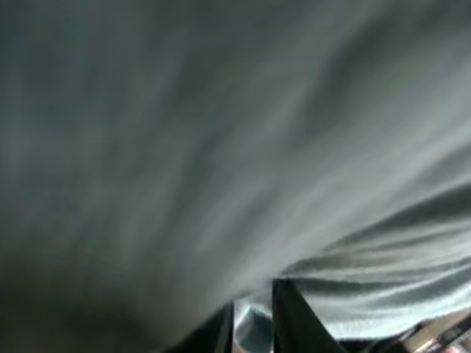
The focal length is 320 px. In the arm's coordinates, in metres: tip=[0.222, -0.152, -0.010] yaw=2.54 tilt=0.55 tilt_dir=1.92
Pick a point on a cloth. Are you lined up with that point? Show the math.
Cloth: pixel (201, 147)
Going straight down, the gripper lands at: (249, 286)
Error right in the image ≈ -0.005 m
Error up in the image ≈ 0.043 m
Image right, in the arm's axes = (cos(yaw), sin(yaw)) = (cos(2.54), sin(2.54)) = (-0.824, 0.566)
Image up, in the arm's axes = (-sin(yaw), cos(yaw)) = (-0.566, -0.824)
Move = error right × image right + error up × image up = -0.005 × (-0.824, 0.566) + 0.043 × (-0.566, -0.824) = (-0.020, -0.038) m
Target = tip + move = (0.222, -0.152) + (-0.020, -0.038) = (0.202, -0.190) m
Distance to move = √((-0.020)² + (-0.038)²) = 0.043 m
Lined up (within 0.02 m)? 0.043 ≥ 0.02, so no
